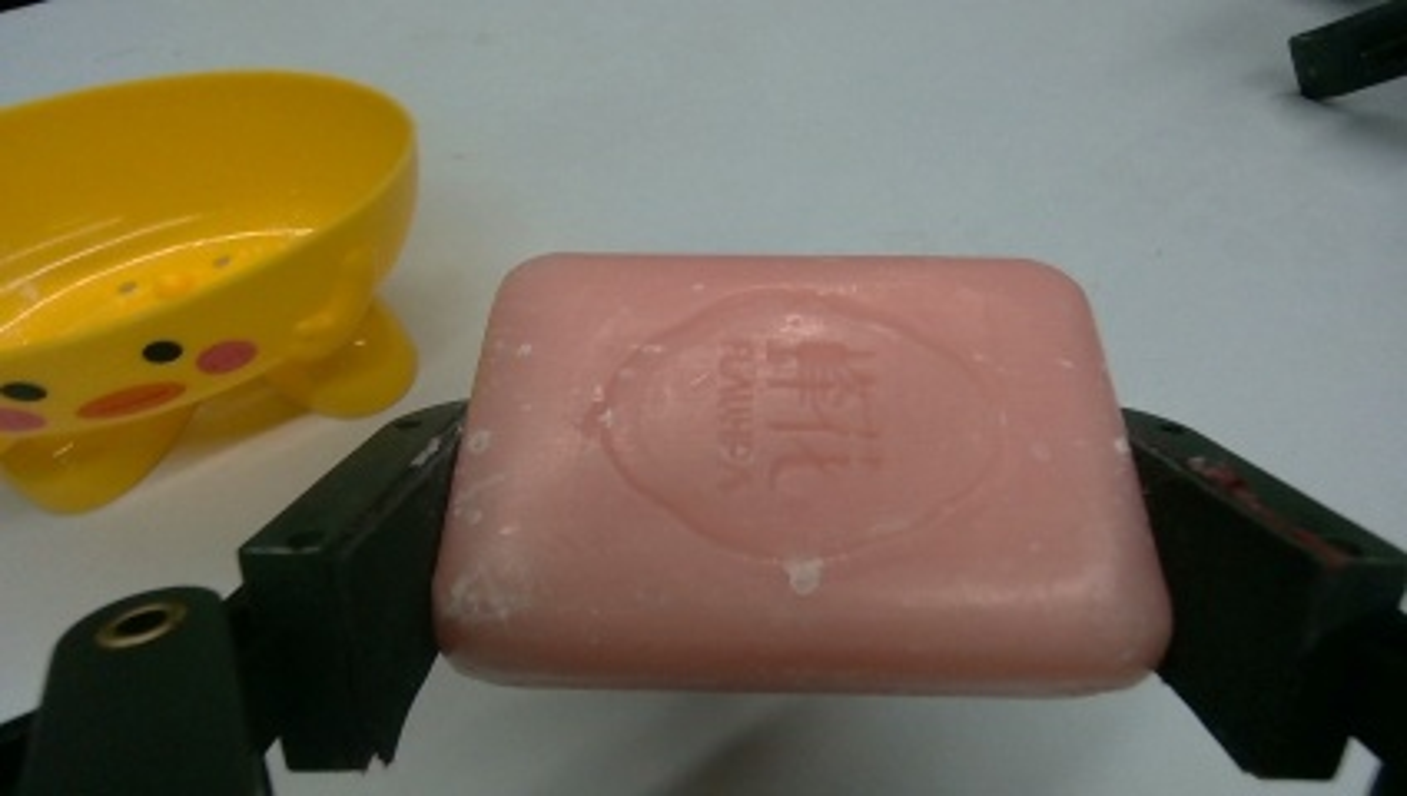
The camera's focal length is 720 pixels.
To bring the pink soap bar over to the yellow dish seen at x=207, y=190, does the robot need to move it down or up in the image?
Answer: up
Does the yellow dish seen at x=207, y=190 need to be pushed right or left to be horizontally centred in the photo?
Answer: right
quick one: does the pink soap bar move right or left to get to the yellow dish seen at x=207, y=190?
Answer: left
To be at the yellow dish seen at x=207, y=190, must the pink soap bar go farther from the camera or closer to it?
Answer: farther
